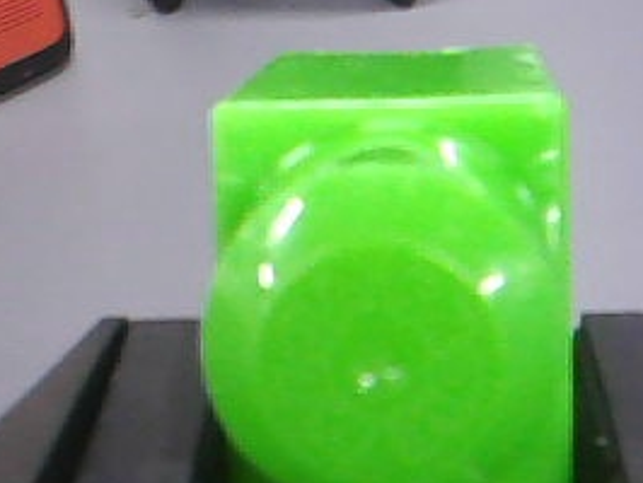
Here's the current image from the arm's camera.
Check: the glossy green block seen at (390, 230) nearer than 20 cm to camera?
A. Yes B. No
A.
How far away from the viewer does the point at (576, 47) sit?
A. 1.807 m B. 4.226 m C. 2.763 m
A.
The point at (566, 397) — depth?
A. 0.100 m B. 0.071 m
A.
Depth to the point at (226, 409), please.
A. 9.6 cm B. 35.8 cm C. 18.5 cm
A.
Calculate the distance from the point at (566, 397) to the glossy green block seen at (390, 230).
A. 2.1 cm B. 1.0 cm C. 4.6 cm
A.
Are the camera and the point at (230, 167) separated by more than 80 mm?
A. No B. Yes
B.
